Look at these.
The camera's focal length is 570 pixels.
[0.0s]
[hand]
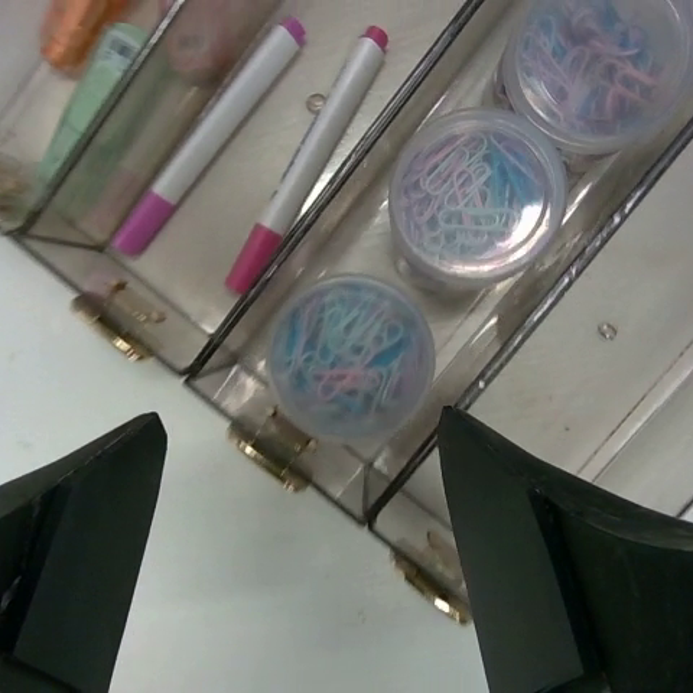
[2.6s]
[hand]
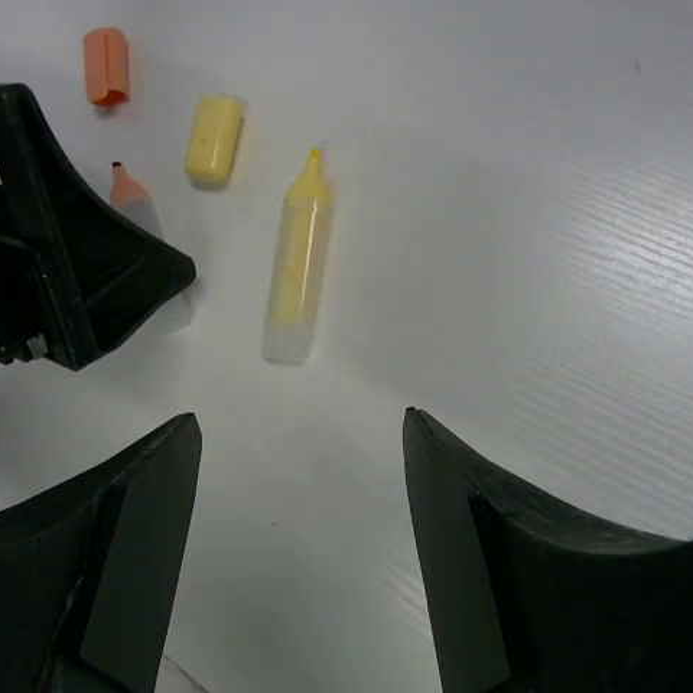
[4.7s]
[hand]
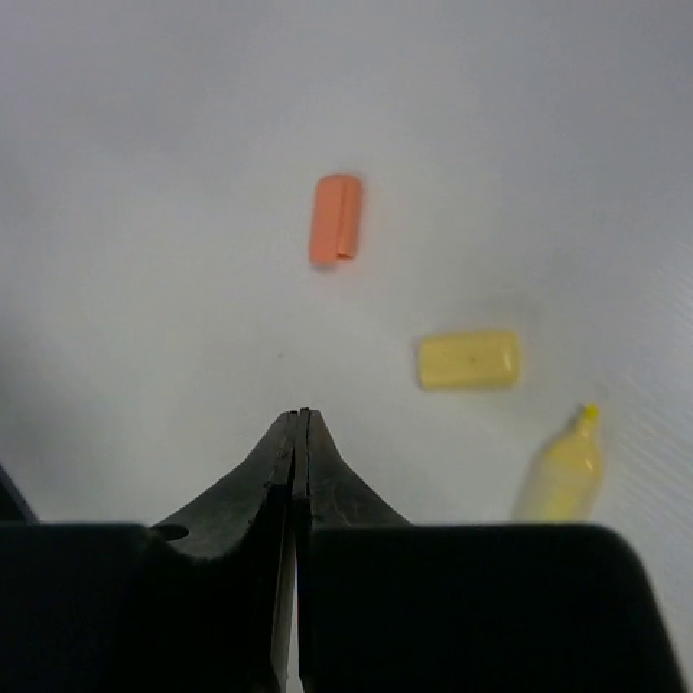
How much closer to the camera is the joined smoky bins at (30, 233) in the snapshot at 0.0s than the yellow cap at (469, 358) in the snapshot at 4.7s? 33 mm.
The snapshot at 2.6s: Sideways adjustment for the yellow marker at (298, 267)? Left: 4 mm.
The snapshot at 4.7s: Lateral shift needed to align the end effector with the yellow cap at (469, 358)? Right: 68 mm.
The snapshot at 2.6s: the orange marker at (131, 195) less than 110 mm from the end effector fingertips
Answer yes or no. No.
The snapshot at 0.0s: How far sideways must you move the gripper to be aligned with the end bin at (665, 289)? Right: 150 mm.
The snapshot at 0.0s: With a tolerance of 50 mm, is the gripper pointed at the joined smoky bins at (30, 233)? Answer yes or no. No.
